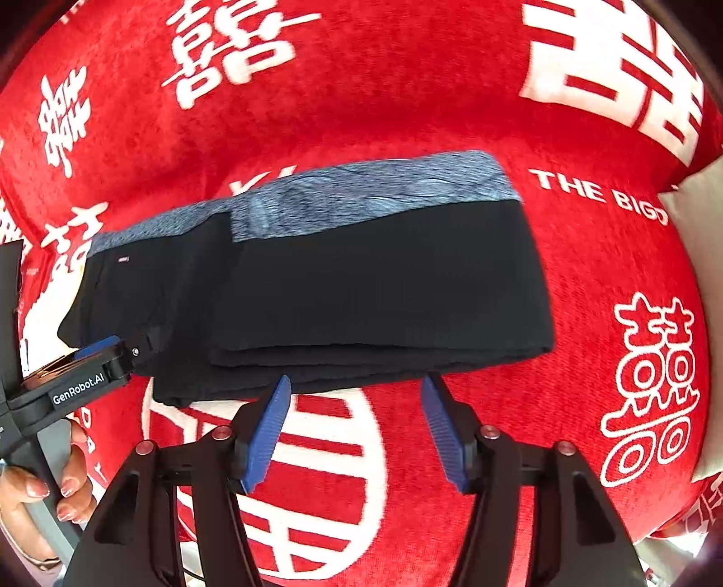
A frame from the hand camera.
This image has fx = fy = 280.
Query: camera to the red plush blanket seen at (452, 113) distance pls
Result: 21.5 cm
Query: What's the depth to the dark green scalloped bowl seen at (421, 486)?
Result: Dark green scalloped bowl not found
